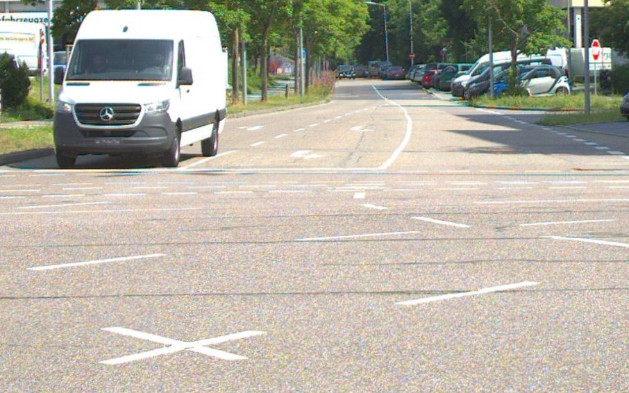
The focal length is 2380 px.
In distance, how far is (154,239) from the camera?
62.8 ft

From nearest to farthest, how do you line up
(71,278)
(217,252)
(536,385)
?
(536,385) < (71,278) < (217,252)

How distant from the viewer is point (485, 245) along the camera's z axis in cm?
1841

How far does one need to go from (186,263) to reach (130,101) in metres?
21.2

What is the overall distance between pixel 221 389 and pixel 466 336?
7.74ft

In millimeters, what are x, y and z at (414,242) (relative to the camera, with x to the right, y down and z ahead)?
(789, 360, 18823)

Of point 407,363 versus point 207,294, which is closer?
point 407,363

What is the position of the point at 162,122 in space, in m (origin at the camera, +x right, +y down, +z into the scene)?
(-2.43, -1.17, 38.28)

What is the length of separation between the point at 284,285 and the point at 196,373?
4.11m

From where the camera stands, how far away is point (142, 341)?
12915mm

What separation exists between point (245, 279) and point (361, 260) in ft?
4.91

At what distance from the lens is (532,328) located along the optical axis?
13456 millimetres

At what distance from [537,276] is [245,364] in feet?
15.3

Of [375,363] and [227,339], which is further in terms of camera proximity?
[227,339]

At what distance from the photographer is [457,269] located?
16.8m

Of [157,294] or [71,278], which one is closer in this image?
[157,294]

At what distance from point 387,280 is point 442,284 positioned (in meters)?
0.52

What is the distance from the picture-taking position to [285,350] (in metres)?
12.4

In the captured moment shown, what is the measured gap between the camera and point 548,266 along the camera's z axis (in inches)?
671

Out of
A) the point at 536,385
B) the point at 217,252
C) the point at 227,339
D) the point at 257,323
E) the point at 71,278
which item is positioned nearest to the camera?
the point at 536,385

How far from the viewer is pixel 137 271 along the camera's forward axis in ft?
55.2

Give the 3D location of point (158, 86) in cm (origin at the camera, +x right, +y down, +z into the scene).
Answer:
(-252, -176, 3850)

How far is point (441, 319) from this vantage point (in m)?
13.7
